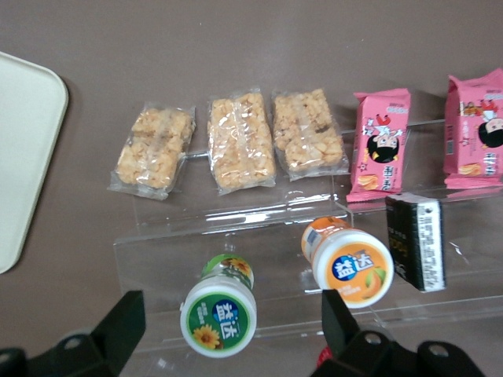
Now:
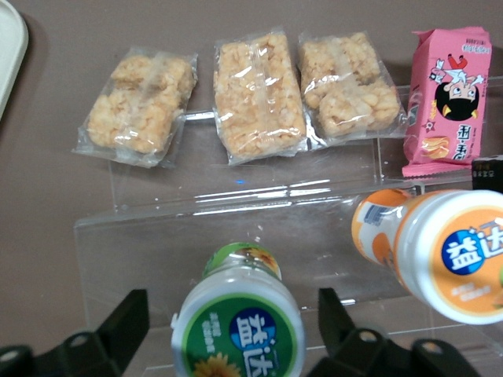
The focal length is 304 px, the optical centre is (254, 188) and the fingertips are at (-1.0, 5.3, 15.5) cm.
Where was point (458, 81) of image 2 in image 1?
[384, 134]
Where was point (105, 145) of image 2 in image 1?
[130, 183]
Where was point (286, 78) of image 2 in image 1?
[260, 130]
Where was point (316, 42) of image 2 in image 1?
[284, 96]
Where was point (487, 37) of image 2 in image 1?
[408, 98]
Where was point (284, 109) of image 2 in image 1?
[258, 154]
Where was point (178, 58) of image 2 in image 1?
[181, 112]
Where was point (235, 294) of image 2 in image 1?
[215, 292]
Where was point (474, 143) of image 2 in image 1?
[396, 178]
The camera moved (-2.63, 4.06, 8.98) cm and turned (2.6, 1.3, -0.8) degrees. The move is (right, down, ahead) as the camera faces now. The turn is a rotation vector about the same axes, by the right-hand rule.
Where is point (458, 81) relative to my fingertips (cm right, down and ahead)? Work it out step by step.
Match in image 1: (384, 134)
Lens distortion: small
With the camera's turn undone = (384, 134) rotated by (-2.6, -1.3, 0.8) degrees = (376, 150)
Disparity in x = 376 − 458 = -82 px
Pixels from centre = 376 − 254 = 122 px
Depth = (focal length × move right − pixels from centre × move ahead) / disparity = (304 × (-2.63) − 122 × 8.98) / (-82) = (-799.52 − 1095.56) / (-82) = -1895.08 / (-82) = 23.1 cm
Right of the camera ≈ 15.7 cm
Down from the camera ≈ -8.4 cm
Offset = (right, down, depth) − fingertips = (15.7, -8.4, 23.1) − (-1.0, 5.3, 15.5) = (16.7, -13.7, 7.6) cm
Between the fingers? no
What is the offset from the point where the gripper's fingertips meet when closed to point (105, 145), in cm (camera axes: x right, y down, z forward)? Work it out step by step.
Match in image 1: (130, 183)
Lens distortion: small
With the camera's turn undone = (130, 183) rotated by (-2.6, -1.3, 0.8) degrees = (122, 195)
Disparity in y = 195 − 145 = 50 px
Pixels from centre = 195 − 188 = 7 px
Depth = (focal length × move down − pixels from centre × move ahead) / disparity = (304 × 4.06 − 7 × 8.98) / 50 = (1234.24 − 62.86) / 50 = 1171.38 / 50 = 23.4 cm
Right of the camera ≈ -11.6 cm
Down from the camera ≈ -3.4 cm
Offset = (right, down, depth) − fingertips = (-11.6, -3.4, 23.4) − (-1.0, 5.3, 15.5) = (-10.6, -8.7, 7.9) cm
Between the fingers? no
